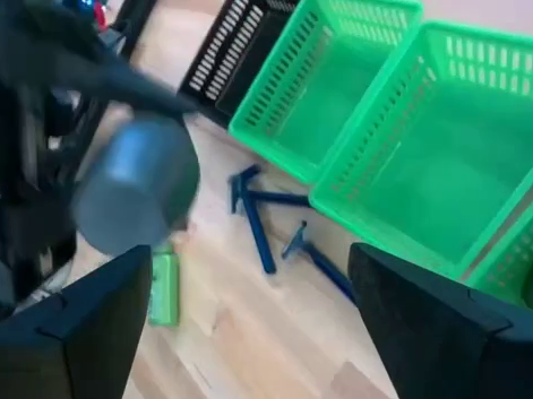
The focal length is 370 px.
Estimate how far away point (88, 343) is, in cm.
6.6
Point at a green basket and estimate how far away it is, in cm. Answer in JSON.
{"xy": [472, 109], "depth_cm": 26.9}
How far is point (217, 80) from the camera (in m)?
0.439
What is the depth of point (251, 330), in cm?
35.8
